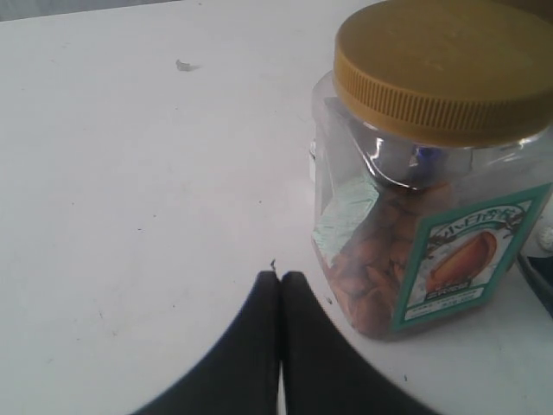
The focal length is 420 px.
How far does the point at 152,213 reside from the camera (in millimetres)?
323

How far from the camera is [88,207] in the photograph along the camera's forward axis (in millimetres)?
331

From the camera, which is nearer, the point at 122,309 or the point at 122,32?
the point at 122,309

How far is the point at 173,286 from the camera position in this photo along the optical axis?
0.276 meters

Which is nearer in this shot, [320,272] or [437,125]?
[437,125]

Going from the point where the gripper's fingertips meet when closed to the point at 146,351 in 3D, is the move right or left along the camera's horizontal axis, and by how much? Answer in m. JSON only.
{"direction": "left", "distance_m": 0.075}

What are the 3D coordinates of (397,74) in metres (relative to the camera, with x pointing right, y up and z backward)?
(0.042, 0.039, -0.146)

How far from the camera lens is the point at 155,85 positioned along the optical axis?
46.2 cm

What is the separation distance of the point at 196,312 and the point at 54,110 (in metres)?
0.290

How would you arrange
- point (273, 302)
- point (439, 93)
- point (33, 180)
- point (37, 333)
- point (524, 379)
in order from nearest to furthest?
point (273, 302), point (439, 93), point (524, 379), point (37, 333), point (33, 180)

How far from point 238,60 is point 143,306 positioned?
32.2 cm

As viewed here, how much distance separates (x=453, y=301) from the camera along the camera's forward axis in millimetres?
229

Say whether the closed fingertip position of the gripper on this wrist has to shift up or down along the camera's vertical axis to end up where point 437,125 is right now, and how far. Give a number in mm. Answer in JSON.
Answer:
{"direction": "up", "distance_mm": 52}

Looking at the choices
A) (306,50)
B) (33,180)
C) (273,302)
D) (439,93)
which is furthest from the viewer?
(306,50)

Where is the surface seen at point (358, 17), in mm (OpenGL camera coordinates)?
(35, 72, -182)

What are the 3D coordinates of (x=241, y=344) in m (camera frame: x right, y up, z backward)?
(-0.006, -0.029, -0.080)

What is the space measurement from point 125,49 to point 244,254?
355mm

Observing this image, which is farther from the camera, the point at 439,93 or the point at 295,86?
the point at 295,86

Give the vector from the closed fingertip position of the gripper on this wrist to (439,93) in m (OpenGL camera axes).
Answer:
(0.051, 0.062, -0.018)

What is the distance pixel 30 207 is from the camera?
333 mm

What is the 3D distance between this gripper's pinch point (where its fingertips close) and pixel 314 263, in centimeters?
16.8

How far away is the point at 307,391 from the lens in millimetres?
65

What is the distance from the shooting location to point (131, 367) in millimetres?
238

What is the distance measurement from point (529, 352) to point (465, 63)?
6.97 inches

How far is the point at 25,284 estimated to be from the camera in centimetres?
28.1

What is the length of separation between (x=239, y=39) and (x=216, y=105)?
15.0 cm

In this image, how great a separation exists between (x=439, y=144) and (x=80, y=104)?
39.5 cm
